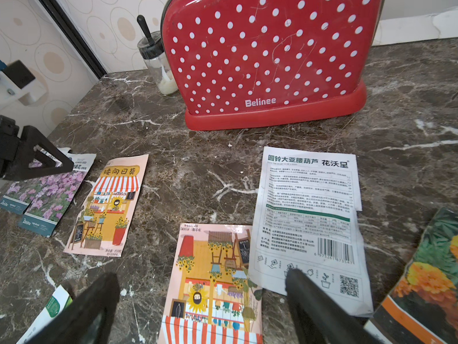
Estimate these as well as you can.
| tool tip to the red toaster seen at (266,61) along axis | 8.1 in |
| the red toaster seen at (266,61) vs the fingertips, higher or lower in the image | higher |
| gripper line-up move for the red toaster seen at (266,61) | right 3.1 in / up 3.7 in |
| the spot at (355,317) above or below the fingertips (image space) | below |
